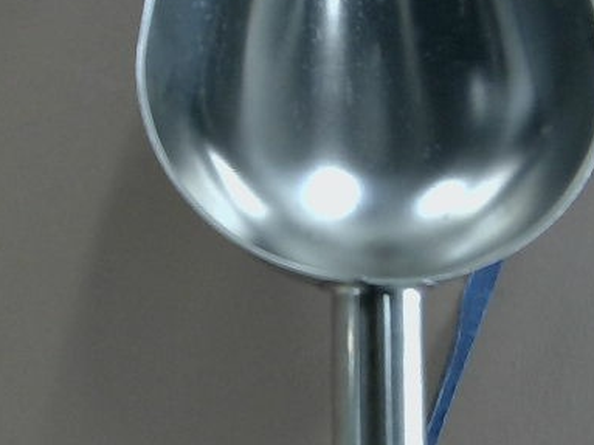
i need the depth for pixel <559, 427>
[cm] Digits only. 26.0
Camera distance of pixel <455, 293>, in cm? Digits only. 26.9
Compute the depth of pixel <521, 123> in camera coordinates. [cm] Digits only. 16.2
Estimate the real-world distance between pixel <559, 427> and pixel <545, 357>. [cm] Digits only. 2.6
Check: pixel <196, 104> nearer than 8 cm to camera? No.
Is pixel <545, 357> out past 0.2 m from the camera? Yes.
